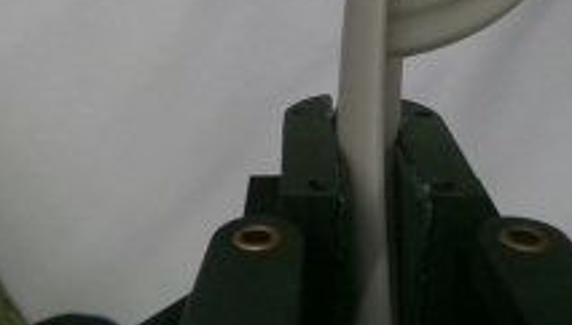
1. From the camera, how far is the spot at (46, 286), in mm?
Maybe 276 mm.
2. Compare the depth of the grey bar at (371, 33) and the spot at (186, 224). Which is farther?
That would be the spot at (186, 224).
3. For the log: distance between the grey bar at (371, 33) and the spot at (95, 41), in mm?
Approximately 276 mm.
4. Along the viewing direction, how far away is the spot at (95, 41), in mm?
Roughly 334 mm.
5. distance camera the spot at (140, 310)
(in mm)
260 mm from the camera.
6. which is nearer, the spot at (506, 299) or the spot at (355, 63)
The spot at (506, 299) is nearer the lens.
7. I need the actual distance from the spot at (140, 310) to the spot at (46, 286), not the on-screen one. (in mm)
I'd say 51 mm.
